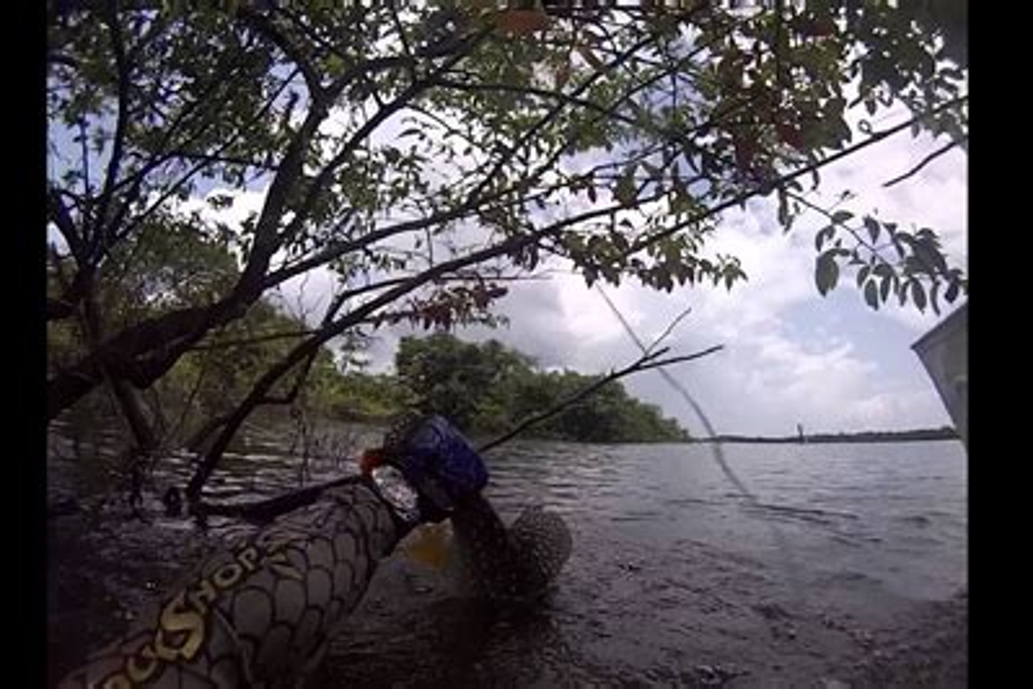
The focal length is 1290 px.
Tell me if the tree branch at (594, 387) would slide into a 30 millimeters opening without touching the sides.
yes

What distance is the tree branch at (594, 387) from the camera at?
The tree branch at (594, 387) sits 154.9 inches from the camera.

